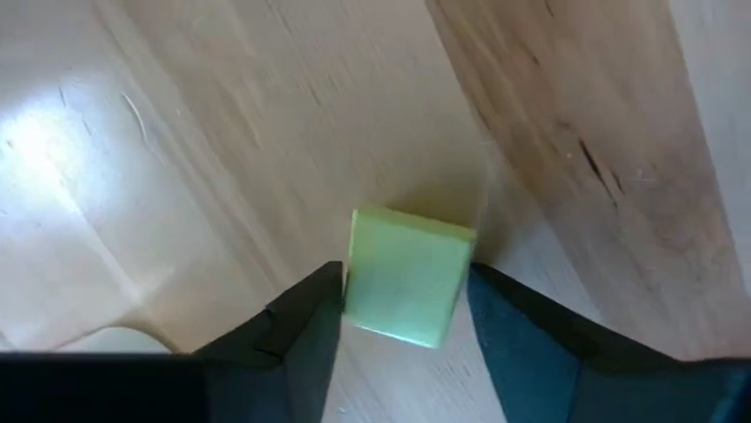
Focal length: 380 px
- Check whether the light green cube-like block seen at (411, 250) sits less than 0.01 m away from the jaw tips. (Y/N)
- N
